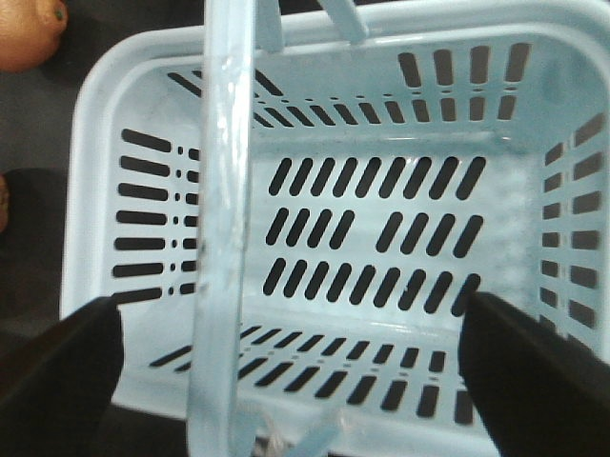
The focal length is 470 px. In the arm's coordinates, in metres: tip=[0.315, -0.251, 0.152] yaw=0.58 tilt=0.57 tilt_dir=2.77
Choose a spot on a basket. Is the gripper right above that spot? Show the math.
Basket: pixel (422, 166)
Spot straight below the gripper: (397, 278)
Error right in the image ≈ 0.018 m
Error up in the image ≈ 0.079 m
Image right, in the arm's axes = (cos(yaw), sin(yaw)) = (cos(0.58), sin(0.58)) = (0.836, 0.548)
Image up, in the arm's axes = (-sin(yaw), cos(yaw)) = (-0.548, 0.836)
Move = error right × image right + error up × image up = 0.018 × (0.836, 0.548) + 0.079 × (-0.548, 0.836) = (-0.028, 0.076) m
New position = tip + move = (0.315, -0.251) + (-0.028, 0.076) = (0.287, -0.175) m
Length of the move = √((-0.028)² + 0.076²) = 0.081 m
Lined up (within 0.02 m)? 0.081 ≥ 0.02, so no
